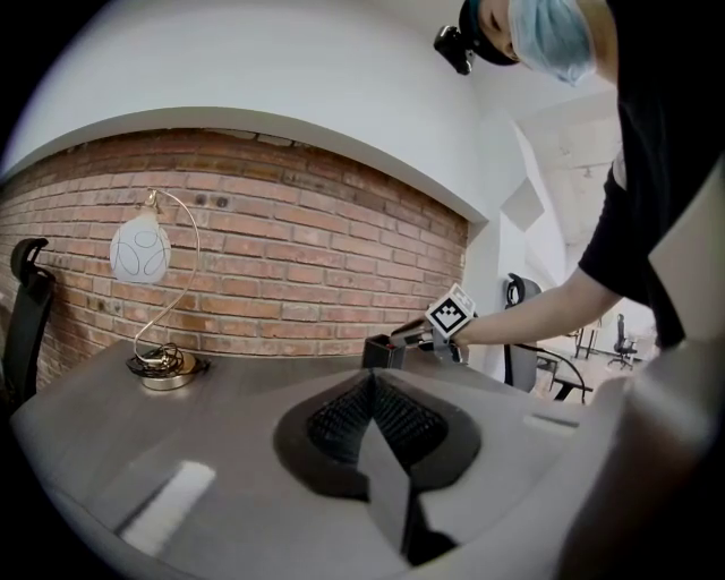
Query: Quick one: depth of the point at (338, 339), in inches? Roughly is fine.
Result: 22 in
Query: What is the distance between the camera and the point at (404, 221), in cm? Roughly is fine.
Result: 65 cm
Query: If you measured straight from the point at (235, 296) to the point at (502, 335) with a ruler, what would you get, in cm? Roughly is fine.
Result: 64 cm
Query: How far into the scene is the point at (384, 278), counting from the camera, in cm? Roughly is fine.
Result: 63 cm
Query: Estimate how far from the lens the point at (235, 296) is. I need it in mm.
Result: 419 mm
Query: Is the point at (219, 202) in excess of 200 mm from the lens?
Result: yes
